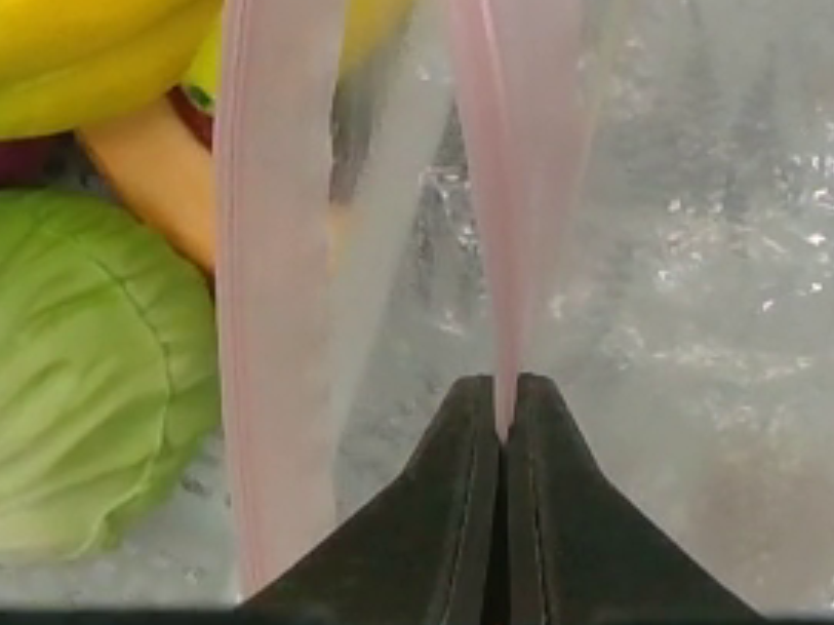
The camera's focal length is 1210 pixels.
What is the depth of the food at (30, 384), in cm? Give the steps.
Real span ~ 9.6 cm
Opposite edges: (30, 192), (30, 561)
Span in the image = 561 - 192 = 369 px
Depth = focal length * real span / span in the image = 1210 * 9.6 / 369 = 31.5 cm
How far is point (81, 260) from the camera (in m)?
0.303
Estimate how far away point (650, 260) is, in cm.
34.2
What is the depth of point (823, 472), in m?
0.330
